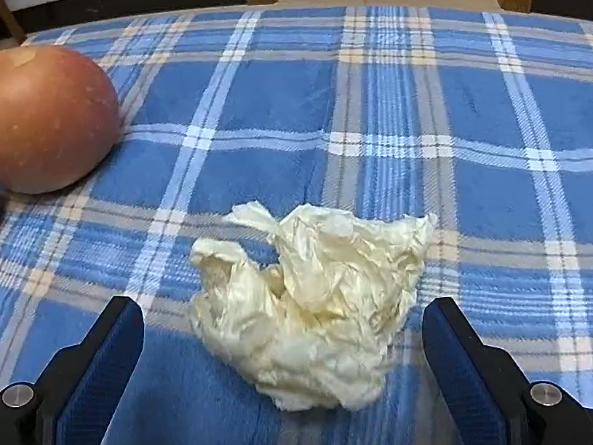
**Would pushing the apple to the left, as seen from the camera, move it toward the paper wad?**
no

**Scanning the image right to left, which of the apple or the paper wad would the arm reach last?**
the apple

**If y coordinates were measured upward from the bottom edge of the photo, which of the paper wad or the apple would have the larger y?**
the apple

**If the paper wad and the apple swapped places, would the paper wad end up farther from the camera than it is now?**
yes

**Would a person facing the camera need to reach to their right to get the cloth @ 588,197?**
no

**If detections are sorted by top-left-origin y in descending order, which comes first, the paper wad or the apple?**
the paper wad

